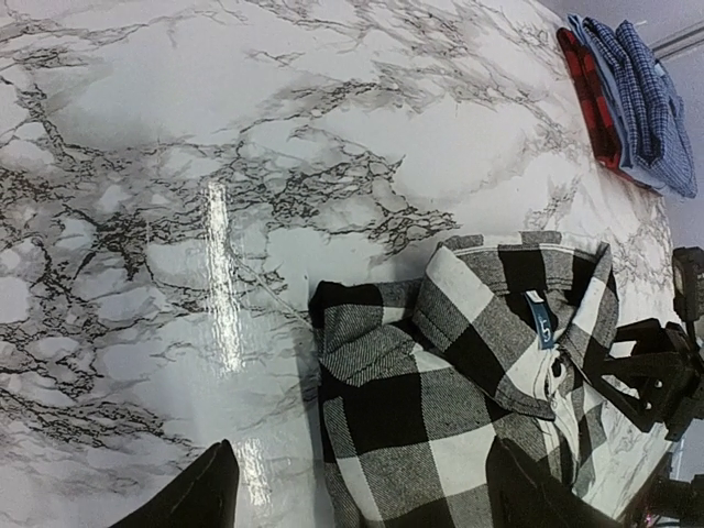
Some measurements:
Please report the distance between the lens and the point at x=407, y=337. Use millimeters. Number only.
175
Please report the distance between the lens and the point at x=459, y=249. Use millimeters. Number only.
189
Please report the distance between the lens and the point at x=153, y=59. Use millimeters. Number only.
155
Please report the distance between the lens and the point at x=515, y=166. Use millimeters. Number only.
276
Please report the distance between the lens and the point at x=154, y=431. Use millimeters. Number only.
140
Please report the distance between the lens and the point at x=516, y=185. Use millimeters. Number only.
273
